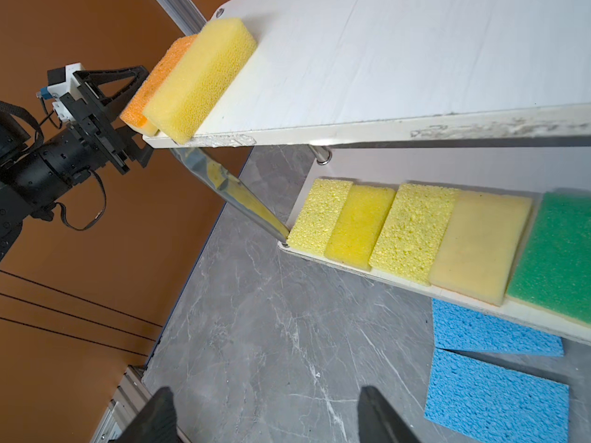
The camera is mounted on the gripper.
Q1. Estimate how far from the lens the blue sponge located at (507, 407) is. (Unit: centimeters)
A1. 32.6 centimeters.

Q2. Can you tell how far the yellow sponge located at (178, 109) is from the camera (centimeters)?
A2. 26.9 centimeters.

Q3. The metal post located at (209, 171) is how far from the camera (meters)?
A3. 0.404 meters.

